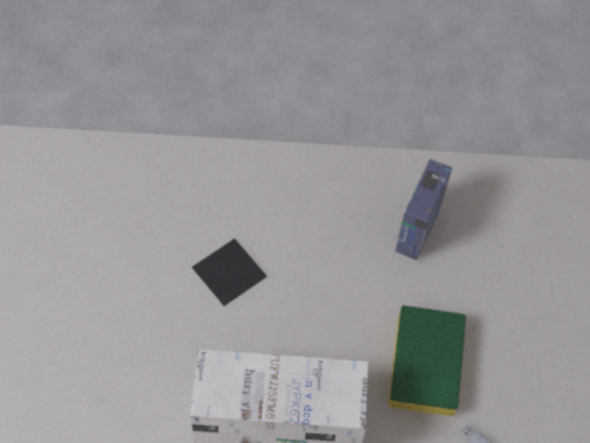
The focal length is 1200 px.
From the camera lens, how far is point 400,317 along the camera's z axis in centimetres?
123.8

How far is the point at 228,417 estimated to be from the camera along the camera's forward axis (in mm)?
1105

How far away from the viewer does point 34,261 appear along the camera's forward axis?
1.283 metres

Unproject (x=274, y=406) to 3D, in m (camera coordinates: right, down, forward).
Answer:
(-0.019, 0.173, 1.112)

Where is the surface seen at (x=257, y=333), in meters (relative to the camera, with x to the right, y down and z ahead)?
(-0.040, 0.117, 1.252)

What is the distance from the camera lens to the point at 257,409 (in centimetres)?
111.0

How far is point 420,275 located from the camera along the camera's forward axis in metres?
1.291

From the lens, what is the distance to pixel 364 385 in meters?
1.125

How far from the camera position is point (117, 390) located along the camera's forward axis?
1.216m

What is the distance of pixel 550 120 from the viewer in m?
2.216

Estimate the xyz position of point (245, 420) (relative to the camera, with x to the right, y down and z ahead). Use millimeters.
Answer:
(-46, 185, 1108)

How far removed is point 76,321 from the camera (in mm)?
1252

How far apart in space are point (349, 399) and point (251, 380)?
93 mm
